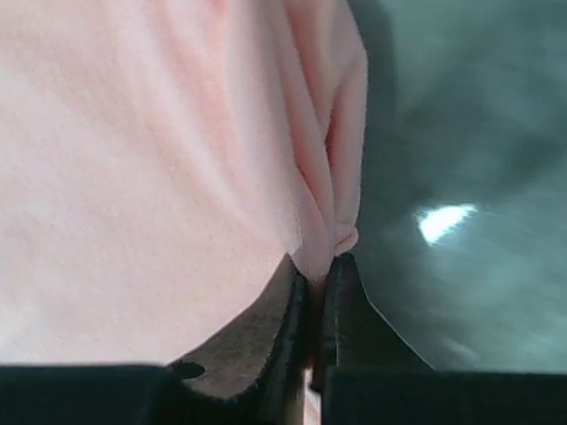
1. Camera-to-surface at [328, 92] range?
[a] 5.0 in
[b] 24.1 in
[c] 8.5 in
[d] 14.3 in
[a] 5.0 in
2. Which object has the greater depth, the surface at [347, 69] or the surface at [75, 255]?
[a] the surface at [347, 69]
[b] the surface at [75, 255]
[b] the surface at [75, 255]
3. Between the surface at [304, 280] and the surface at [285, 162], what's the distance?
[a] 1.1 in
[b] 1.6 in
[a] 1.1 in
